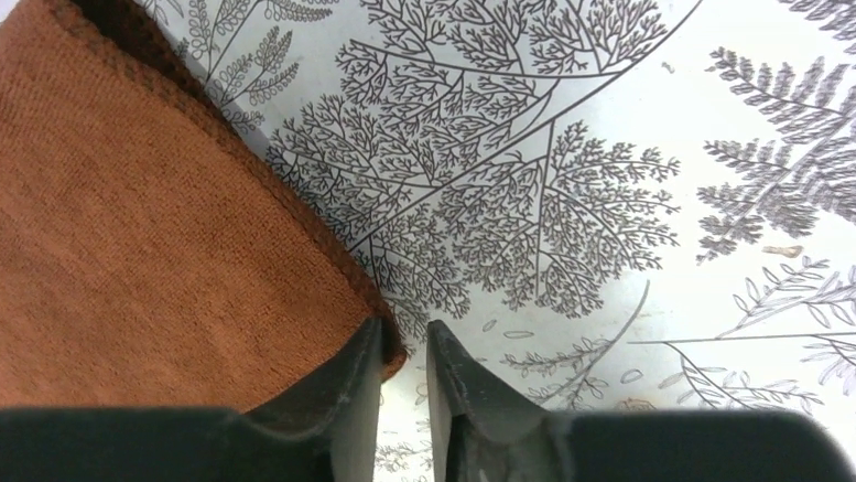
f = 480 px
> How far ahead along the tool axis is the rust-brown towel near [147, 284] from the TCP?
around 22 mm
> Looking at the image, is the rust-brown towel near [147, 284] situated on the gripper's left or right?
left
